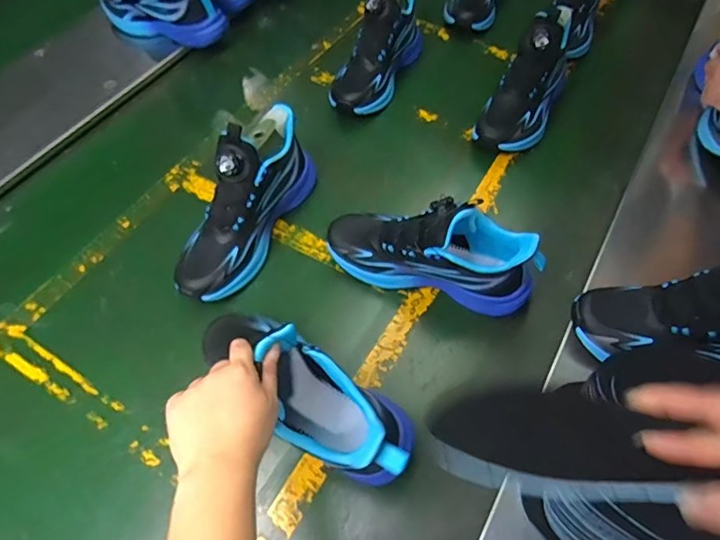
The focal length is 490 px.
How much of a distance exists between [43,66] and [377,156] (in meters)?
0.65

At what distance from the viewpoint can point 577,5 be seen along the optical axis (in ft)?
2.78

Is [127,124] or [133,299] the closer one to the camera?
[133,299]

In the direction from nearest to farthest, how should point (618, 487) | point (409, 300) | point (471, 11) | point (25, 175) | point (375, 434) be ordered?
point (618, 487) < point (375, 434) < point (409, 300) < point (25, 175) < point (471, 11)

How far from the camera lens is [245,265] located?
0.65 metres

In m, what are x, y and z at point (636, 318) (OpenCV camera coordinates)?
(0.298, 0.052, 0.502)

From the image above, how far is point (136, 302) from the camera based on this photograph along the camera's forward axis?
2.181ft

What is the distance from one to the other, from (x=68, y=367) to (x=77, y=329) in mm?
48

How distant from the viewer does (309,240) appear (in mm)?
693

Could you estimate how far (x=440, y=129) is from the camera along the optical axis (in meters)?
0.79

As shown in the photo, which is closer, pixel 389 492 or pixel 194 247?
pixel 389 492

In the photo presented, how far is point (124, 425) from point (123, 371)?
0.218ft

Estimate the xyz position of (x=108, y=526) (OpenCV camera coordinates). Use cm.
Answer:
(-24.5, 25.2, 52.4)

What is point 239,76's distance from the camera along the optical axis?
37.76 inches

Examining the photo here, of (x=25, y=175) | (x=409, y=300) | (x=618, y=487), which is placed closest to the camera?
(x=618, y=487)

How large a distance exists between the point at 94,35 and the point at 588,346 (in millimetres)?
1024

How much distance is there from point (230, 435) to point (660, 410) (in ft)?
0.91

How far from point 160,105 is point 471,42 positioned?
58.7 cm

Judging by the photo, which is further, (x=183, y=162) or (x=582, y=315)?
(x=183, y=162)

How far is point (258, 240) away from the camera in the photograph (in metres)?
0.66

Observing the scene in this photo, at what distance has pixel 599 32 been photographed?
3.884 ft

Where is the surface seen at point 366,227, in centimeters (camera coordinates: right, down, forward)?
(1.0, -5.3, 61.2)

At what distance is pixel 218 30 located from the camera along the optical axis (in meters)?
0.92
